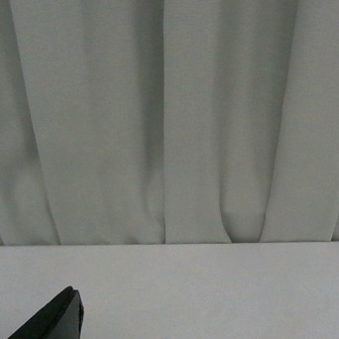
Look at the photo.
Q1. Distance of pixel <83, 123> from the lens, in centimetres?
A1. About 43.1cm

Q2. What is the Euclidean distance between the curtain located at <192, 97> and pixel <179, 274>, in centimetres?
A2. About 22.6cm

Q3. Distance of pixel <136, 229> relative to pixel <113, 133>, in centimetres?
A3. About 15.2cm

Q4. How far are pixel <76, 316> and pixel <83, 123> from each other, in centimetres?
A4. About 34.9cm

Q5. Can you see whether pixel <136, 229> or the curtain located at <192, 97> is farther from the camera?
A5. Pixel <136, 229>

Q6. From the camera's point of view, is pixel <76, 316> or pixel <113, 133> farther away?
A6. Pixel <113, 133>

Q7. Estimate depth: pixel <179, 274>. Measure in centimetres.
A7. About 49.7cm

